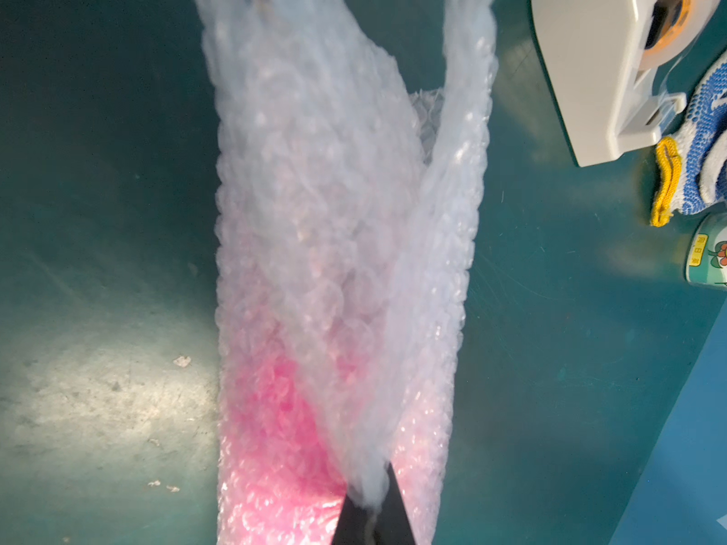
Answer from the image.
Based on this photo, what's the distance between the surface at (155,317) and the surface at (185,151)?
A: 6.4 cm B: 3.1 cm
A: 6.4 cm
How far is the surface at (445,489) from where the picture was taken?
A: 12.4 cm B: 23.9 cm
B: 23.9 cm
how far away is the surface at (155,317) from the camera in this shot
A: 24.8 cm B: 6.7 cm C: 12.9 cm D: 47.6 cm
C: 12.9 cm
